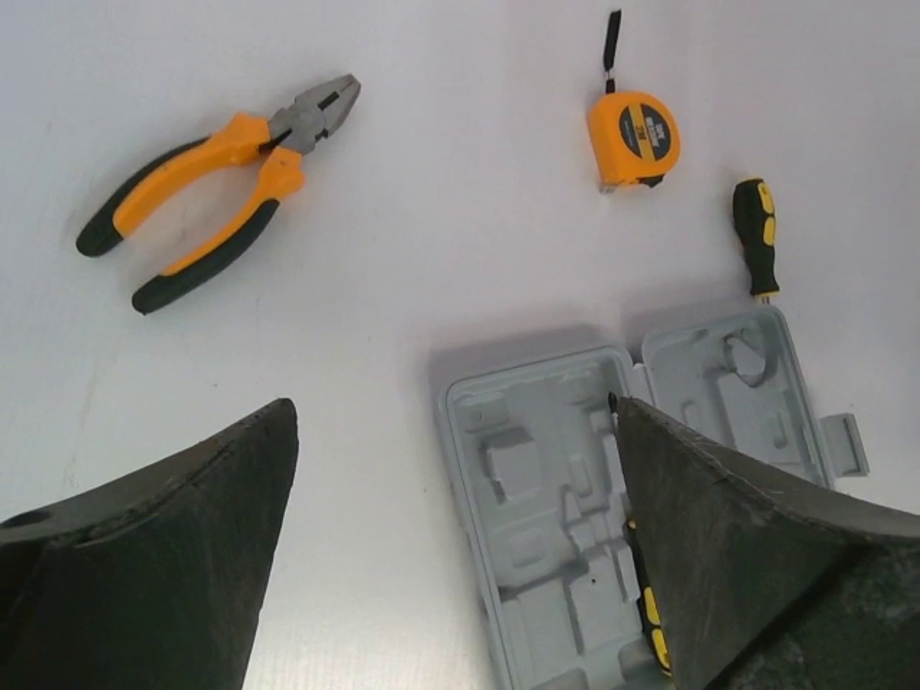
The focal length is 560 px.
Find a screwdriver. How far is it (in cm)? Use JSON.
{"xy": [752, 201], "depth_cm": 38.1}
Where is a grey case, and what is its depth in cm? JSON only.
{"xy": [528, 439], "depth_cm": 30.2}
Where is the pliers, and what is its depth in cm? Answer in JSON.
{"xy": [321, 108], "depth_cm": 29.3}
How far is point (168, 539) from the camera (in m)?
0.084
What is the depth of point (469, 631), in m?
0.290
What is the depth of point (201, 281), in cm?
26.3
